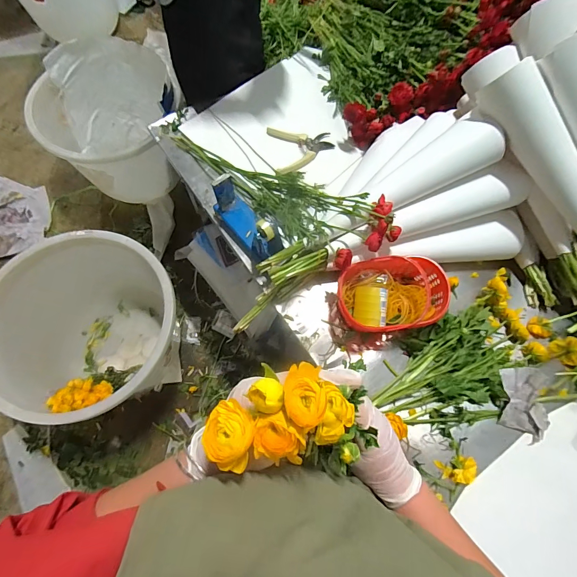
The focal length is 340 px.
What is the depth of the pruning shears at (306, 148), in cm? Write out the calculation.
Edges: (266, 134), (330, 134)
Physical size parallel to the image plane ≈ 15.3 cm
Apparent size = 330 - 266 = 64 px
Distance = focal length · physical size / apparent size = 340 · 15.3 / 64 = 81.3 cm
